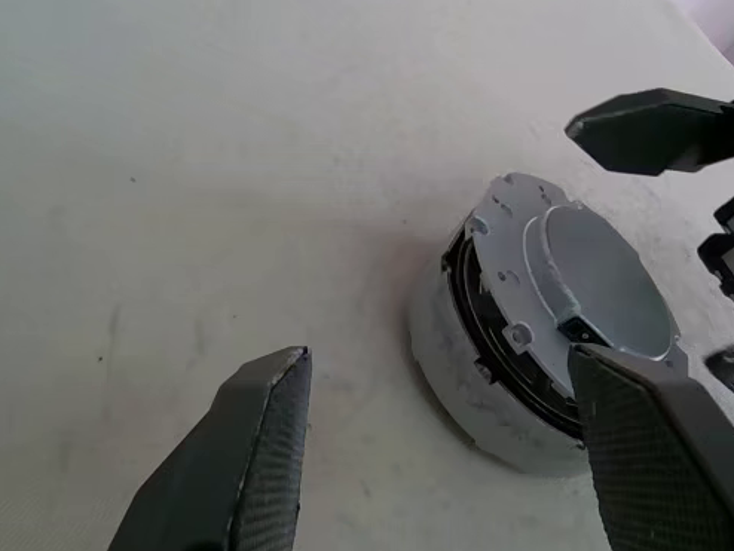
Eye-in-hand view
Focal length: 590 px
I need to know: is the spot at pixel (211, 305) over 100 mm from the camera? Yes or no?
yes

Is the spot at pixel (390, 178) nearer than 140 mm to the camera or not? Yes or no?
no

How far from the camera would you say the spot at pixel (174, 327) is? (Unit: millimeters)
148 mm or so.

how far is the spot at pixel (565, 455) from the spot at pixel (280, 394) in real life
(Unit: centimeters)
Looks like 10.7 cm.

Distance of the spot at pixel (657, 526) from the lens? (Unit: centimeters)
7.0 cm from the camera.

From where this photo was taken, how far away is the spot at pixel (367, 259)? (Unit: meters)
Close to 0.195 m.

